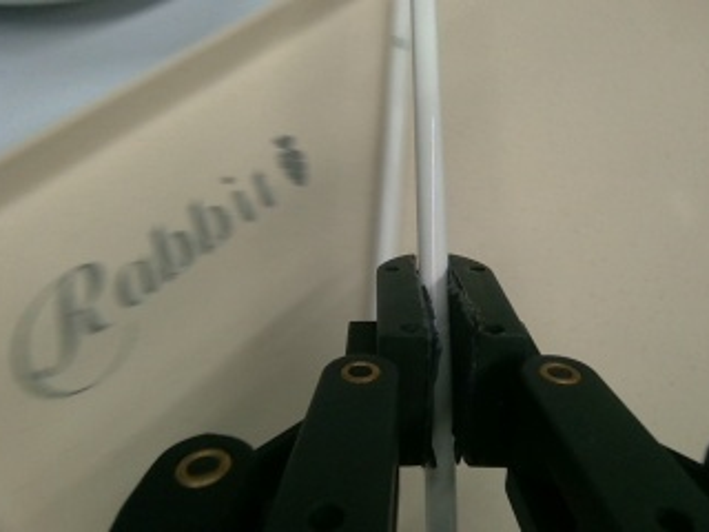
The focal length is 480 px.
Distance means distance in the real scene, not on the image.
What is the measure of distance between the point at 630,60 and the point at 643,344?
122mm

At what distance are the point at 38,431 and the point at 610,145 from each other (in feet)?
0.672

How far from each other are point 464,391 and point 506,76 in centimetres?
15.1

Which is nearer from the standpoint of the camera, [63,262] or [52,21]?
[63,262]

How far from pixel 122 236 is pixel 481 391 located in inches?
4.87

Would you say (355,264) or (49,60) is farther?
(49,60)

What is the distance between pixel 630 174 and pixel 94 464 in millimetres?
194

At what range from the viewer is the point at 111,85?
0.578 feet

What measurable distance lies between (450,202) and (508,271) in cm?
3.0

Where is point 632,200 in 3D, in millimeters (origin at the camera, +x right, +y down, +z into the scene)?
(100, -24, 166)

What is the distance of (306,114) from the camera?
0.568 ft

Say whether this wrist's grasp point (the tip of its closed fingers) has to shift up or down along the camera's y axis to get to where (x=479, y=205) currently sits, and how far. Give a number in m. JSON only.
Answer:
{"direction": "up", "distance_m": 0.028}

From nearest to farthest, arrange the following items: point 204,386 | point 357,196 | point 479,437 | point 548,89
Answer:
point 479,437
point 204,386
point 357,196
point 548,89

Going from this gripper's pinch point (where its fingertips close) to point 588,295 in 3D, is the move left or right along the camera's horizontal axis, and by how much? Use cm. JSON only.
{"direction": "right", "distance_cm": 5.9}

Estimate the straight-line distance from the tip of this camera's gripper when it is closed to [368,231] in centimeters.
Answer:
5.0

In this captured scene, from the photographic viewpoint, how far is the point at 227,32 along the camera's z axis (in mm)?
171

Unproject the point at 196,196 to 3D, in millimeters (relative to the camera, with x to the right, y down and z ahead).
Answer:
(-51, -23, 159)

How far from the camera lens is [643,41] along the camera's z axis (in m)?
0.197

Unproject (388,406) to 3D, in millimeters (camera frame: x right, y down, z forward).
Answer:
(5, 18, 62)

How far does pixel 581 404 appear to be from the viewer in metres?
0.060

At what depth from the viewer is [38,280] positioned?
146 millimetres

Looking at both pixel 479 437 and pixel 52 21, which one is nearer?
pixel 479 437

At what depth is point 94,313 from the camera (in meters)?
0.143

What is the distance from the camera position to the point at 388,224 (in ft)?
0.518

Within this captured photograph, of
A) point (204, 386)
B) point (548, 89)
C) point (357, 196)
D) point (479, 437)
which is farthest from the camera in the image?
point (548, 89)

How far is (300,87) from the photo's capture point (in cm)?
17.8

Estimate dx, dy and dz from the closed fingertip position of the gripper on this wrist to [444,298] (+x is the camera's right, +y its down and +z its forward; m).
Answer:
(0.000, -0.001, -0.022)
